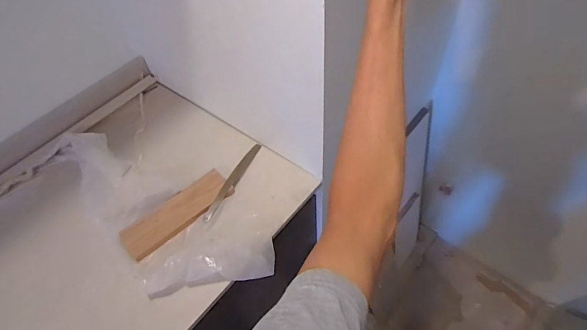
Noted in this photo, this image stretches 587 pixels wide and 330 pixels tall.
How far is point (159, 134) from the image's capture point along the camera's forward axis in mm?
941

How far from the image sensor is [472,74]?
1119 mm

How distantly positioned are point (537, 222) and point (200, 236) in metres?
1.257

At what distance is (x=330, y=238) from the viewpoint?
0.365 m

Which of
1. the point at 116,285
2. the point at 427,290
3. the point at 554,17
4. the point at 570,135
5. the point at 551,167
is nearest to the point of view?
the point at 116,285

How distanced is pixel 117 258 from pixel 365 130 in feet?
1.923

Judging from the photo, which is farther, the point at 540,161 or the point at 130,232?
the point at 540,161

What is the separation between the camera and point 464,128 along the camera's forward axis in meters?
1.270

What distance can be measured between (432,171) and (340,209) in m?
1.196

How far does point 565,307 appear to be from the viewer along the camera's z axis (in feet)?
4.862

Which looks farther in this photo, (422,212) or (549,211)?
(422,212)

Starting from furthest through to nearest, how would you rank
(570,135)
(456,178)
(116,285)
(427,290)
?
1. (427,290)
2. (456,178)
3. (570,135)
4. (116,285)

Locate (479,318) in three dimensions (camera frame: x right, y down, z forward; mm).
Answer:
(757, 627, 1557)

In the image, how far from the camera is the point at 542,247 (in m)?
1.445

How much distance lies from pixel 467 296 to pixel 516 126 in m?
0.792

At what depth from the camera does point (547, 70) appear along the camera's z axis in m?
0.992

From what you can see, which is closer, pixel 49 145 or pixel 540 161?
pixel 49 145

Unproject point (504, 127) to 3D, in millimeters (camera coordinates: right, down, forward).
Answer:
(665, -117, 1201)

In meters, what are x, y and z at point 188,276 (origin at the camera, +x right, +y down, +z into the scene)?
(-0.183, 0.195, 0.667)

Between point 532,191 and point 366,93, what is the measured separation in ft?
4.072

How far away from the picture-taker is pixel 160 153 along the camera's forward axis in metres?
0.895

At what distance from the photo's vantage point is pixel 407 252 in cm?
164.1

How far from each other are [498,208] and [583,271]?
343 millimetres
